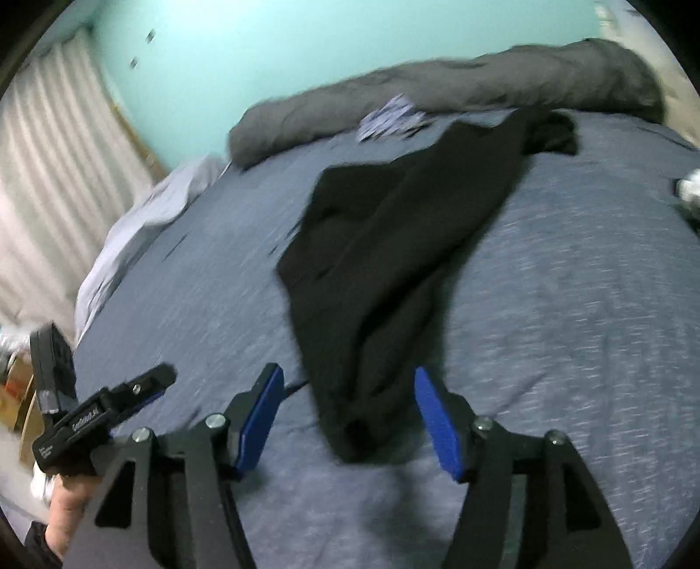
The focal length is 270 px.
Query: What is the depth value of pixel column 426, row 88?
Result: Depth: 61.2 centimeters.
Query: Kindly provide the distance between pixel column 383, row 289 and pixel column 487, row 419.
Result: Approximately 15.8 centimeters.
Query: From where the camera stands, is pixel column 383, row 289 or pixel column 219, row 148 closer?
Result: Should be pixel column 383, row 289.
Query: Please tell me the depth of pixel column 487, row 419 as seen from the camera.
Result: Depth: 7.4 centimeters.
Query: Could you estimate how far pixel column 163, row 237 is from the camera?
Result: Somewhere near 87.0 centimeters.
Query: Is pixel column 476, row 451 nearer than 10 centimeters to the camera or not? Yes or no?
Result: Yes
